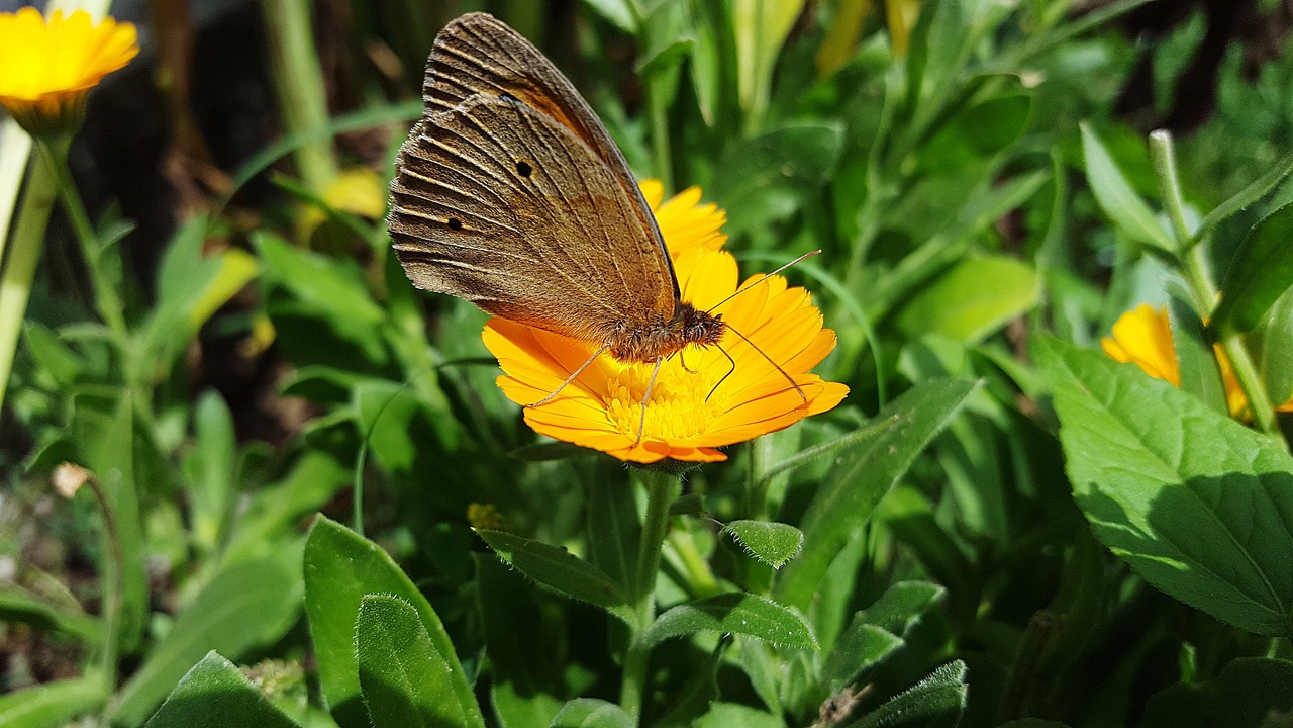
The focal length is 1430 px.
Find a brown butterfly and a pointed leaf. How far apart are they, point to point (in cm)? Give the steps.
Brown butterfly: pixel (535, 207), depth ≈ 11.3 cm
Pointed leaf: pixel (868, 480), depth ≈ 11.0 cm
Offset in the image plane ≈ 3.3 cm
Depth offset = 11.3 − 11.0 = 0.3 cm
Straight-line distance = √(offset in the image plane² + depth offset²) = √(3.3² + 0.3²) = 3.3 cm
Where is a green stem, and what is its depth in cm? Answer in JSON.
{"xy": [1204, 282], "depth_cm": 11.2}
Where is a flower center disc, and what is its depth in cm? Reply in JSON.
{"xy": [664, 401], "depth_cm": 11.4}
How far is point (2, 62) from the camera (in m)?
0.125
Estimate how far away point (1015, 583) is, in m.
0.127
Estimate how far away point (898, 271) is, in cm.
14.9
